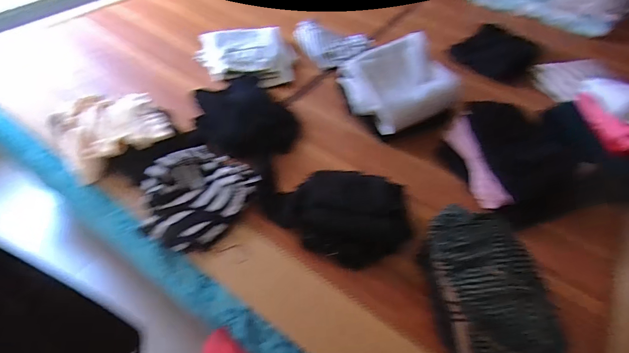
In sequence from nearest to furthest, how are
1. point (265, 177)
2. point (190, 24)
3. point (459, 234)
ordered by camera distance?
point (459, 234) → point (265, 177) → point (190, 24)

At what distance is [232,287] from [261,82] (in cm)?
58.9

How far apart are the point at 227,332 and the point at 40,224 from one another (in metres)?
1.20

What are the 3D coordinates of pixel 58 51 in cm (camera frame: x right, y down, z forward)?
(-82.8, -40.5, 116.7)

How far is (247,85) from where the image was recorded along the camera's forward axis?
3.272 ft

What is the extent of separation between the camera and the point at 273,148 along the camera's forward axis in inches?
33.84

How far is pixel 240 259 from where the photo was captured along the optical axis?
67.1 cm

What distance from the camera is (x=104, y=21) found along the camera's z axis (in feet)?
4.05

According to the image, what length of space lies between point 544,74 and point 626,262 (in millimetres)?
581

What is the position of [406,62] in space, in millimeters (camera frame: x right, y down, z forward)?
(233, -288, 912)

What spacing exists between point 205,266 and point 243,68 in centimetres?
58.6

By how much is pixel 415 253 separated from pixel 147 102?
756 millimetres

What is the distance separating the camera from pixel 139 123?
75.7cm

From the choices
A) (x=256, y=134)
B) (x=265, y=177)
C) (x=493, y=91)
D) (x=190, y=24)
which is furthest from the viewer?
(x=190, y=24)

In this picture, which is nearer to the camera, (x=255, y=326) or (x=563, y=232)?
(x=255, y=326)

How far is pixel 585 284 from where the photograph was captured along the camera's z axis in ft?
2.57

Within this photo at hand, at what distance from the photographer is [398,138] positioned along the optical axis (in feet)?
3.02

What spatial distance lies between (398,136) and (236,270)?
1.703 feet

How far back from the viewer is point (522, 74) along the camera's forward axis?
1143 millimetres

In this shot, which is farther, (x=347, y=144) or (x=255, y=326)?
(x=347, y=144)

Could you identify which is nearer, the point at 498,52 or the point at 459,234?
the point at 459,234

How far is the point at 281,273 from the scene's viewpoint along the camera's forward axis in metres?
0.66

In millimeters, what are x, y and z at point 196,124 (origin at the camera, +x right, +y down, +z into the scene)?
(-289, -129, 887)
